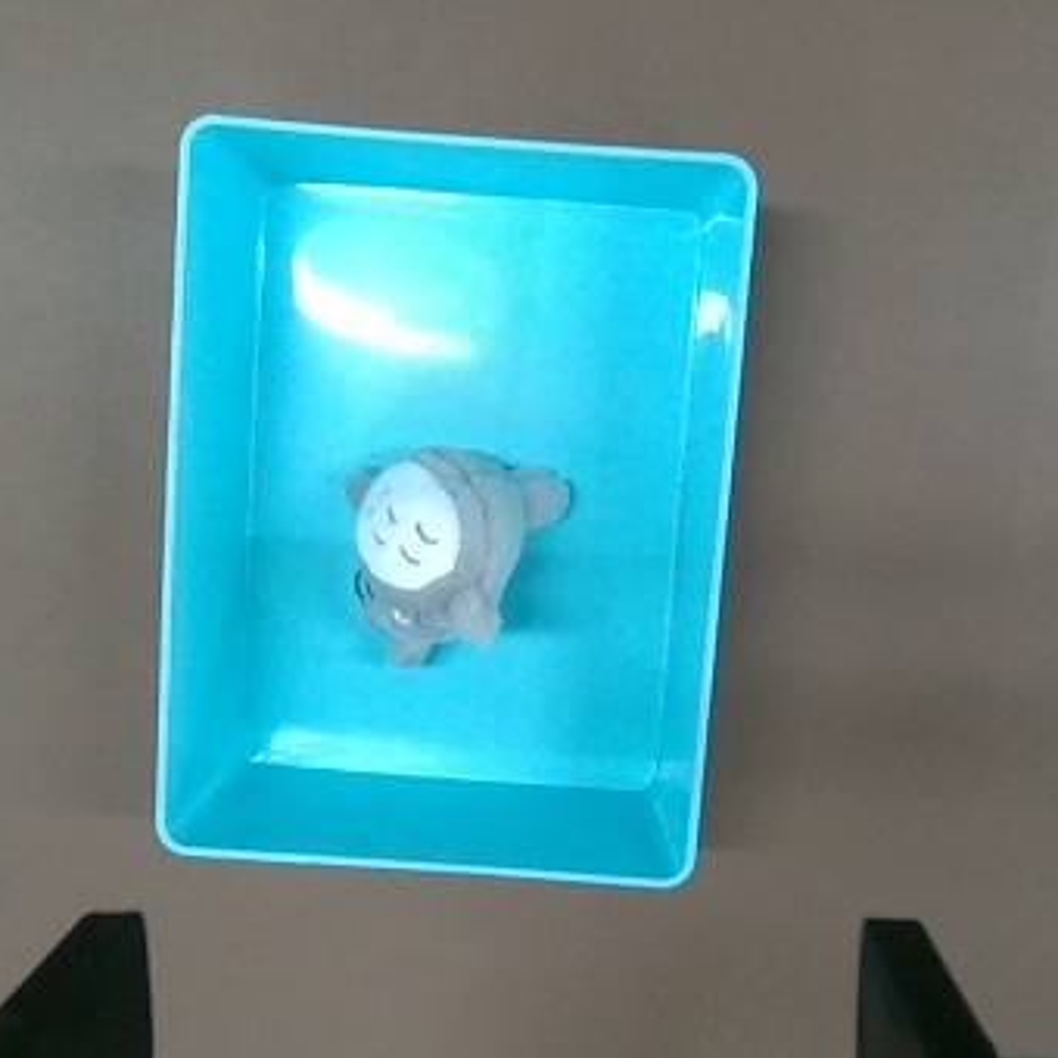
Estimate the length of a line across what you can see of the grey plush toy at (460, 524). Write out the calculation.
Physical span ≈ 8.9 cm
Endpoints: (453, 449), (471, 638)
Span in pixels = √((471 − 453)² + (638 − 449)²) = 190 px
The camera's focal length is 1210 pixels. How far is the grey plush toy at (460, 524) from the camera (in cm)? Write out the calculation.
Depth = focal length × physical span ÷ span in pixels = 1210 × 8.9 ÷ 190 = 56.7 cm
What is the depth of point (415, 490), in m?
0.55
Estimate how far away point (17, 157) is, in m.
0.60
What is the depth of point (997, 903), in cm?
65.5
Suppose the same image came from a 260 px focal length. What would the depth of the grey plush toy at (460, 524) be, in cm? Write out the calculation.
Depth = focal length × physical span ÷ span in pixels = 260 × 8.9 ÷ 190 = 12.2 cm
